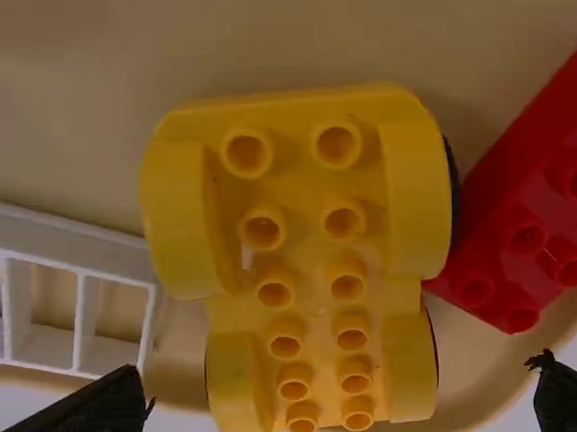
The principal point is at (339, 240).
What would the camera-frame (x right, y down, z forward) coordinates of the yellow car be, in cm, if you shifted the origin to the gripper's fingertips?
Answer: (-0.7, -4.1, -1.7)
